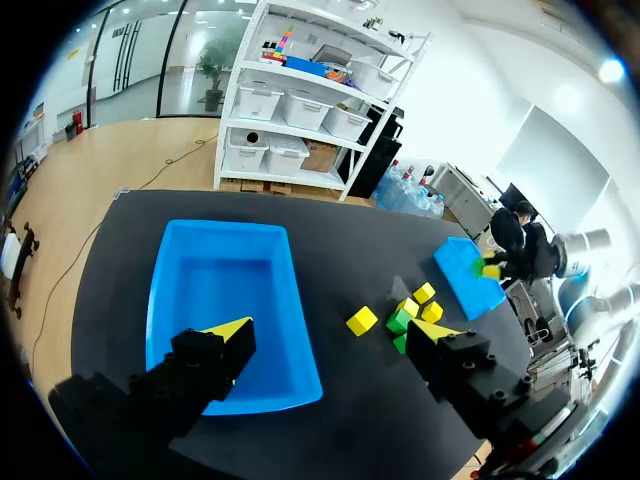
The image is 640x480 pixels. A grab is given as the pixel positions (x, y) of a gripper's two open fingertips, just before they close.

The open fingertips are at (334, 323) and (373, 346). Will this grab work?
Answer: No

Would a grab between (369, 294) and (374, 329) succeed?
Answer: No

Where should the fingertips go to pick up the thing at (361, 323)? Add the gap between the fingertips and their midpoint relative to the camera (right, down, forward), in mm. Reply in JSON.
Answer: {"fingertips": [[348, 311], [369, 334]], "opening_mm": 51, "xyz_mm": [46, 122, 310]}

